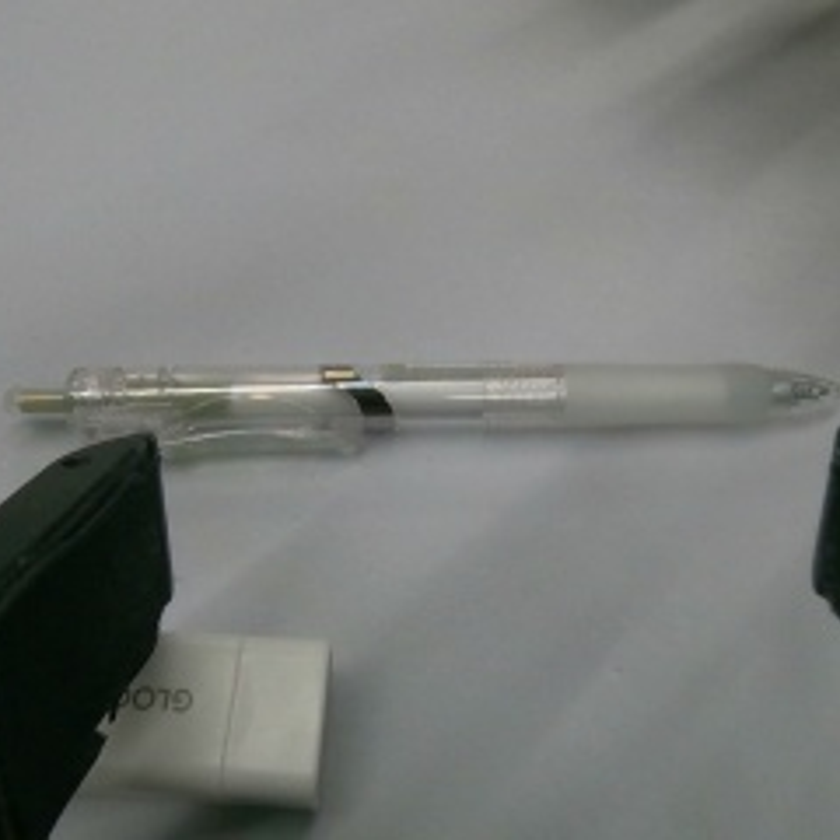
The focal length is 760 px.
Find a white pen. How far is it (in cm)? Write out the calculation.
Pixel: (215, 411)
Edges: (22, 414), (838, 402)
Span in pixels = sqrt((838 - 22)^2 + (414 - 402)^2) = 816 px
Real span ≈ 15.4 cm
Depth = focal length * real span / span in pixels = 760 * 15.4 / 816 = 14.3 cm
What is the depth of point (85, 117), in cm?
17.8
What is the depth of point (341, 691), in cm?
11.7
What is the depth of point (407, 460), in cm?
13.8
